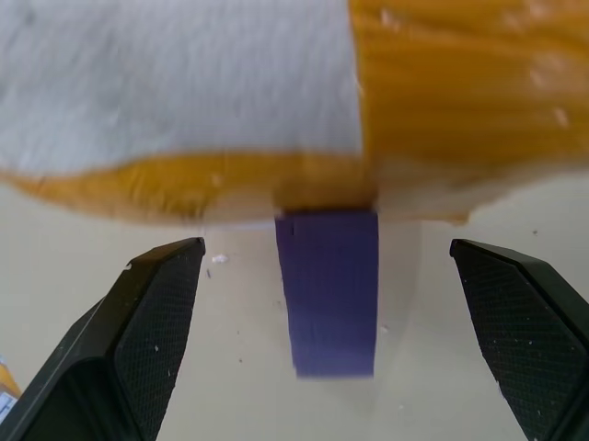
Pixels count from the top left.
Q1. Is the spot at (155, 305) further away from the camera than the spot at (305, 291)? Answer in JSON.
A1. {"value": false}

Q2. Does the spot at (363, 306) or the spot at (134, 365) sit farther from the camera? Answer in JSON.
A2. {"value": "spot at (363, 306)"}

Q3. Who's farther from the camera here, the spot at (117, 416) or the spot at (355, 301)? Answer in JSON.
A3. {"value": "spot at (355, 301)"}

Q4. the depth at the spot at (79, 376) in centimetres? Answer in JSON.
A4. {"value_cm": 5.6}

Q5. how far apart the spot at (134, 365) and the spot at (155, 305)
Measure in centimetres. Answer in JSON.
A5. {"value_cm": 1.2}

